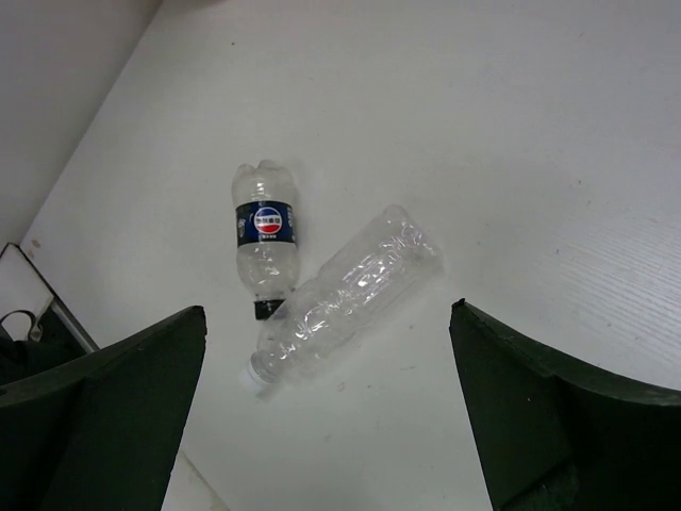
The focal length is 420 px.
In the photo, the bottle at (x=263, y=191) is found to the left of the gripper.
The distance between the lens and the bottle at (x=263, y=191) is forty-one centimetres.
